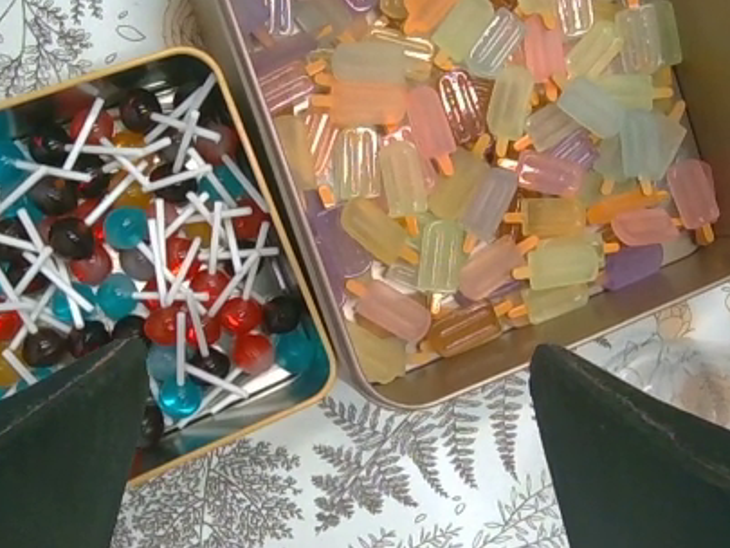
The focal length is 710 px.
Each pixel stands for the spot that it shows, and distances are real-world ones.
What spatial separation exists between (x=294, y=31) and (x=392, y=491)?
0.18 metres

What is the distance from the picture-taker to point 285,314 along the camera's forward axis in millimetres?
249

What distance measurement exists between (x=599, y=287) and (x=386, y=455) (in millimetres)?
109

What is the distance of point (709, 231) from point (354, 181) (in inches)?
6.02

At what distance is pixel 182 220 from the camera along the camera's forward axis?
23.2 cm

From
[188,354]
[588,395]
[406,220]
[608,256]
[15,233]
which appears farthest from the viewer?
[608,256]

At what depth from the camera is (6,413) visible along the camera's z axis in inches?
3.90

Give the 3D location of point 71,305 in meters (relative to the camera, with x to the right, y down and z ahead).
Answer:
(-0.094, 0.010, 0.222)

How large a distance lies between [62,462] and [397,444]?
182mm

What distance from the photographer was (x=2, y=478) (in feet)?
0.29

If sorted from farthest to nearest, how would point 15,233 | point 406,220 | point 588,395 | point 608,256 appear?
1. point 608,256
2. point 406,220
3. point 15,233
4. point 588,395

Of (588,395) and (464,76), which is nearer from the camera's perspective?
(588,395)

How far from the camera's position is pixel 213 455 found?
25.8cm

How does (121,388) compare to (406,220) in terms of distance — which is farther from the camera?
(406,220)

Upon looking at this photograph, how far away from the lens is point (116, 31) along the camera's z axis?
0.810ft

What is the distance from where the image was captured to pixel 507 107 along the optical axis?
0.900 feet

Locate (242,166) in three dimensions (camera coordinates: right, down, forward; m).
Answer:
(-0.042, -0.036, 0.239)

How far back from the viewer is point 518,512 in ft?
0.94

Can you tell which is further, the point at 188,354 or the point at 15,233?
the point at 188,354

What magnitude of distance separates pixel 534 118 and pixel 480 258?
0.06 m

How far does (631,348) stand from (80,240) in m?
0.22

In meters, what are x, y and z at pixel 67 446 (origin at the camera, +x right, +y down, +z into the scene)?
(-0.046, 0.027, 0.108)

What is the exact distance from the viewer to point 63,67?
242 mm
